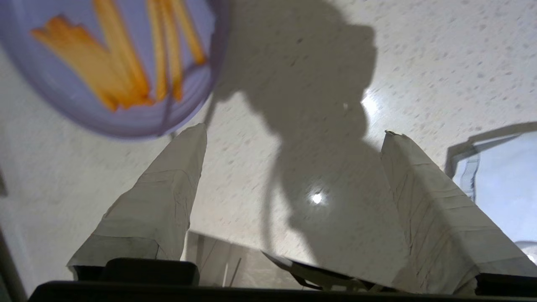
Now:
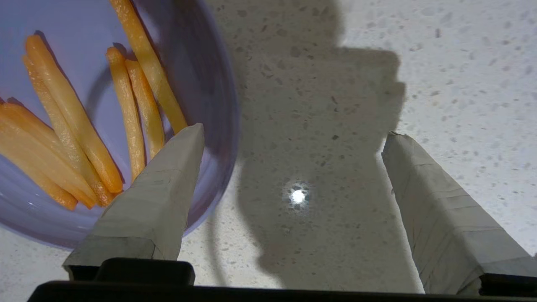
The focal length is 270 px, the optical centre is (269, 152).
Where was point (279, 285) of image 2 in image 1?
[264, 183]
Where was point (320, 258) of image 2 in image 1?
[295, 156]
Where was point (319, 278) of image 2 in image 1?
[296, 176]
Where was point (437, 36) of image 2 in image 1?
out of view
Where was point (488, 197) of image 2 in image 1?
[418, 90]
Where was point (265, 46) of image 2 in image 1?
out of view
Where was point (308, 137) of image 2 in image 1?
[277, 47]
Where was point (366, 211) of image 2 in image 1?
[326, 109]
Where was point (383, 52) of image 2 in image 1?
out of view
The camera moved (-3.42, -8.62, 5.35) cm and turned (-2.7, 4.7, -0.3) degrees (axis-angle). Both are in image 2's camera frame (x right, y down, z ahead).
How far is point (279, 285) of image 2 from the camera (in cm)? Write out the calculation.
In image 1: (264, 183)
Lens distortion: small
Corrected for the turn = (264, 183) rotated by (2.7, -4.7, 0.3) degrees = (242, 170)
Shift in y = 170 - 285 = -115 px
Pixels from centre = 170 - 152 = 18 px
Depth = (focal length · move down - pixels from centre · move ahead) / shift = (270 · (-8.62) - 18 · 5.35) / (-115) = (-2327.4 - 96.3) / (-115) = -2423.7 / (-115) = 21.1 cm
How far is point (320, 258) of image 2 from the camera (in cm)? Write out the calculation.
In image 1: (295, 156)
Lens distortion: small
Corrected for the turn = (295, 156) rotated by (2.7, -4.7, 0.3) degrees = (273, 143)
Shift in y = 143 - 258 = -115 px
Pixels from centre = 143 - 152 = -9 px
Depth = (focal length · move down - pixels from centre · move ahead) / shift = (270 · (-8.62) - (-9) · 5.35) / (-115) = (-2327.4 - (-48.15)) / (-115) = -2279.25 / (-115) = 19.8 cm
